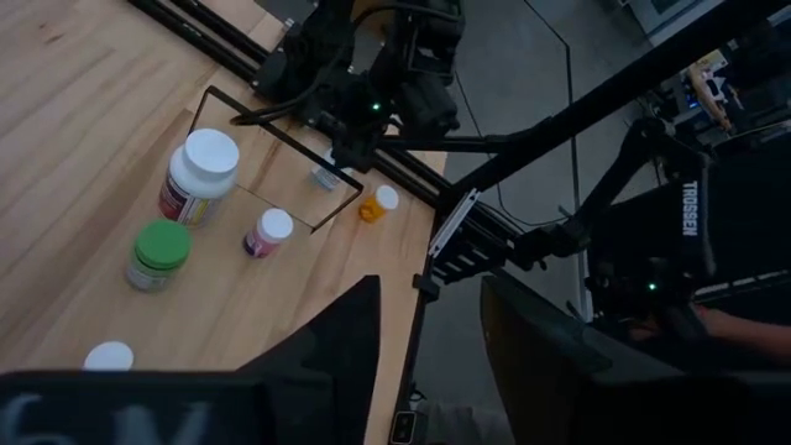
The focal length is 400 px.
Is the white cap at (111, 357) at a distance of less than 28 cm from the tips of the gripper fingers? -> nope
Exercise: find the lateral displacement from the fingertips to the small white bottle at (273, 229). Measure in centimetres. Roughly is fine. -> 16 to the left
camera to the small white bottle at (273, 229) distance pls
Measure in centimetres. Roughly is fine. Just the number. -> 47
